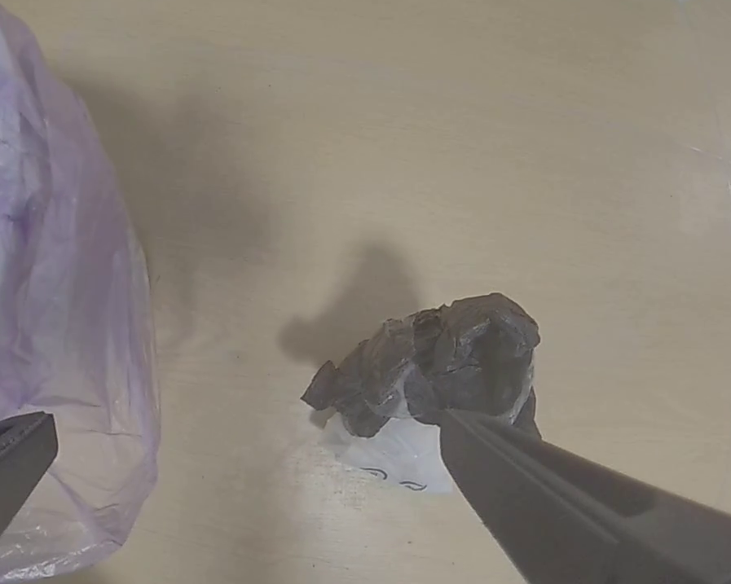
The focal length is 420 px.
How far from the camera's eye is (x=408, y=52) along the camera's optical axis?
0.382m

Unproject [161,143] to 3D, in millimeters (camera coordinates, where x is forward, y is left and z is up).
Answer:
(324, 175, 128)

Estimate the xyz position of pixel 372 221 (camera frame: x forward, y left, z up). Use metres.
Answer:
(0.357, -0.007, 0.059)

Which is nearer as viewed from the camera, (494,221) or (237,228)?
(237,228)

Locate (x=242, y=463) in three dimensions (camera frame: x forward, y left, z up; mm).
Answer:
(319, 90, -137)

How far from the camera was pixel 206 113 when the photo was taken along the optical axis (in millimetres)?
334

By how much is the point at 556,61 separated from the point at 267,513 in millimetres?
517

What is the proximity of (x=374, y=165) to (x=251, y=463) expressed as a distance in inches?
10.44

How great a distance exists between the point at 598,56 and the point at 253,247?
0.447 metres

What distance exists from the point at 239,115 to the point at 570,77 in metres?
0.357

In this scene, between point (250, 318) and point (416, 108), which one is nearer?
point (250, 318)

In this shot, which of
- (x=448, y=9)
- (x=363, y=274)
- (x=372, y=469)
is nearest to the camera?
(x=372, y=469)

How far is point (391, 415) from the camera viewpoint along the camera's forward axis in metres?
0.247

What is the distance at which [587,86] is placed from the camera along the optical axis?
426mm

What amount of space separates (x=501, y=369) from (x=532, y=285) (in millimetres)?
206

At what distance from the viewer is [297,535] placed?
324 mm

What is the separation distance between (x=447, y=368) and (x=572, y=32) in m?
0.447

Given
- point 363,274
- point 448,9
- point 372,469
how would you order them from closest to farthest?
point 372,469
point 363,274
point 448,9

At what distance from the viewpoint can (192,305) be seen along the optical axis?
32.1 cm

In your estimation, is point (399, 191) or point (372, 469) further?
point (399, 191)

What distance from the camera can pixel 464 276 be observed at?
37.1cm

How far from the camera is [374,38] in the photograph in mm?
376

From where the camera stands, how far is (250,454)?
0.321 metres
